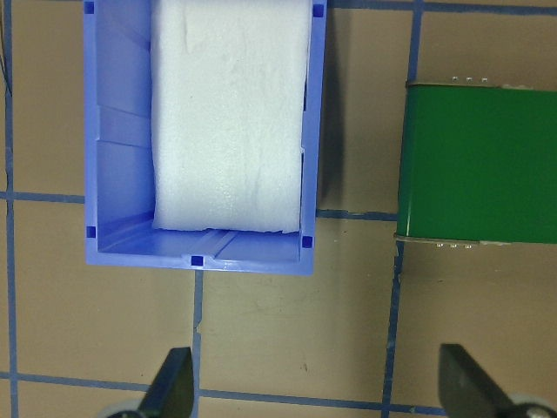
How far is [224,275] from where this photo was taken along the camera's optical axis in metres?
0.491

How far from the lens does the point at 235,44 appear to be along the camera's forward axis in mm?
433

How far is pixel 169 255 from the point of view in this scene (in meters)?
0.361

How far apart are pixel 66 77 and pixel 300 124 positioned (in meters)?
0.285

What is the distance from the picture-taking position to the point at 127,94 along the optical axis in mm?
399

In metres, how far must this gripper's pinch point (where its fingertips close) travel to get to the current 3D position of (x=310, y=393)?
0.384

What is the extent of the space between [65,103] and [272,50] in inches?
10.06

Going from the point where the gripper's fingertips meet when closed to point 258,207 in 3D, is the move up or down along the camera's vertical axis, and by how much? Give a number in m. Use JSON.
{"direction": "up", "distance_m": 0.059}

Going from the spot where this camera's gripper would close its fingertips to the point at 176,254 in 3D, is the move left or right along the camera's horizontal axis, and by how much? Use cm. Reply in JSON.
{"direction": "left", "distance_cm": 10.7}

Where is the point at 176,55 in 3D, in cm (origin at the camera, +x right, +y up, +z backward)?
(-11.5, 16.6, -43.6)

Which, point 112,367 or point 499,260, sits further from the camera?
point 112,367

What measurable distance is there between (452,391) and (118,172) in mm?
348

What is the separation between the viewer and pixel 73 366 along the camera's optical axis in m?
0.515

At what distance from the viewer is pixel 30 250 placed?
50.0 centimetres

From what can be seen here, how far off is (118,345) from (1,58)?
14.77 inches

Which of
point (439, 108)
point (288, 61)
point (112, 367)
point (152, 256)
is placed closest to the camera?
point (152, 256)

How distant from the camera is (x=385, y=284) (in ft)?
1.584

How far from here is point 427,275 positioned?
0.479 metres

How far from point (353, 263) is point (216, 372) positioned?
220 mm

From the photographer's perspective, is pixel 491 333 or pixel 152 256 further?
pixel 491 333

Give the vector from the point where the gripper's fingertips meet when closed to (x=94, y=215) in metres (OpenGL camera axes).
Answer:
(-0.177, 0.052, -0.193)

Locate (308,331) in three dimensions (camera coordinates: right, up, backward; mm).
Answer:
(32, -151, -494)

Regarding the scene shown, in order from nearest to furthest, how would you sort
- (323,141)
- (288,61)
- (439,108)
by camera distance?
(439,108) → (288,61) → (323,141)

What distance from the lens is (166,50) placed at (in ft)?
1.430

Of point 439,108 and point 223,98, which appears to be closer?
point 439,108

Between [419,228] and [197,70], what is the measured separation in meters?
0.289

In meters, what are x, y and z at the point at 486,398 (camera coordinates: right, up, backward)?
(0.056, -0.052, -0.110)
